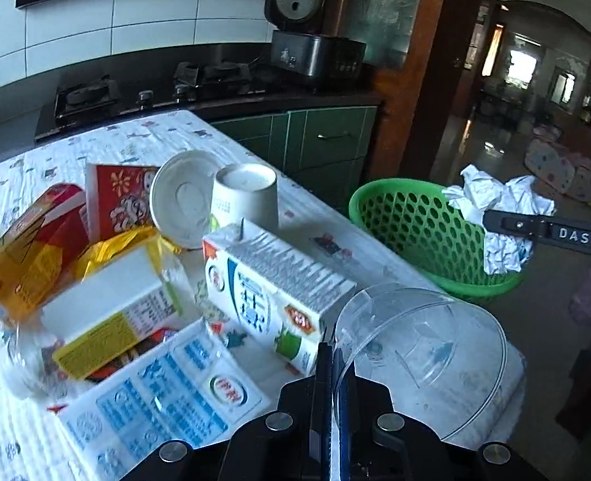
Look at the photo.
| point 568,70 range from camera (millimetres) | 3213 |
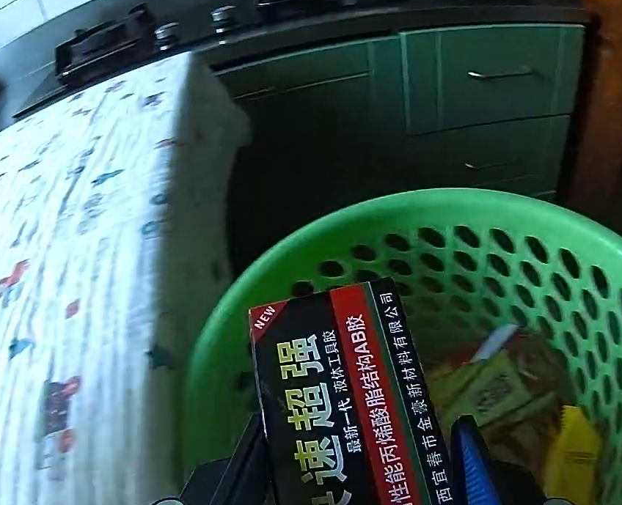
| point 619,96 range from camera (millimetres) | 717 |
